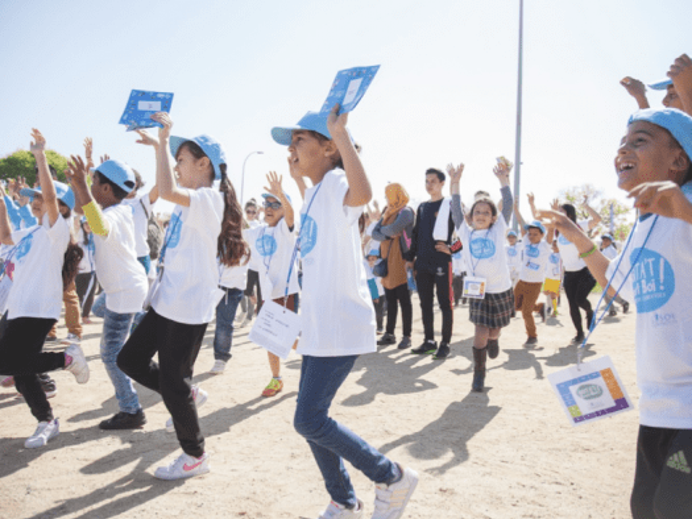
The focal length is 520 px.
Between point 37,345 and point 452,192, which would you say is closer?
point 37,345

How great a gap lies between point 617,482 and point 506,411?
1521 mm

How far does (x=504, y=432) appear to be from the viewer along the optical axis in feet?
13.8

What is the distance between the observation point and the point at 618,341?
334 inches

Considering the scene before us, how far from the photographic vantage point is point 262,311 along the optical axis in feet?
9.87

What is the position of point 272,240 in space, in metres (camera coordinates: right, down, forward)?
(-0.81, -0.21, 5.76)

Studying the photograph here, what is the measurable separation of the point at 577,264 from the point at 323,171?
641 cm

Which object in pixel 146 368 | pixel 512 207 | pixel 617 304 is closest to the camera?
pixel 146 368

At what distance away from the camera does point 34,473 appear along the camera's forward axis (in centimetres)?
353

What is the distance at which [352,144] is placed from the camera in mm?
2476

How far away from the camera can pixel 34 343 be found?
12.9 ft

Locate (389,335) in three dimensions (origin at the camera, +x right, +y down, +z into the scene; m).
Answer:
(0.70, 1.21, 8.27)

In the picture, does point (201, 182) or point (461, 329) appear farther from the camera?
point (461, 329)

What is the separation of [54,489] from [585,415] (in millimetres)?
3145

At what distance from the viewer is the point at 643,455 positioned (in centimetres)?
192

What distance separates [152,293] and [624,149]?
9.72ft

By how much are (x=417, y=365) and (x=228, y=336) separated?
95.4 inches

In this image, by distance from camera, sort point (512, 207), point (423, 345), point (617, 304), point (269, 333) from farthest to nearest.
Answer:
point (617, 304) > point (423, 345) > point (512, 207) > point (269, 333)

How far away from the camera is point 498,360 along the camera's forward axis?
706cm

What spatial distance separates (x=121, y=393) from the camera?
14.2 ft

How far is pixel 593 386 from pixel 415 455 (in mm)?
1920

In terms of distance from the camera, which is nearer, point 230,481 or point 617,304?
point 230,481

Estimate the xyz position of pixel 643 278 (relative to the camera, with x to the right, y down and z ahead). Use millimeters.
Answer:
(1145, 73, 1948)
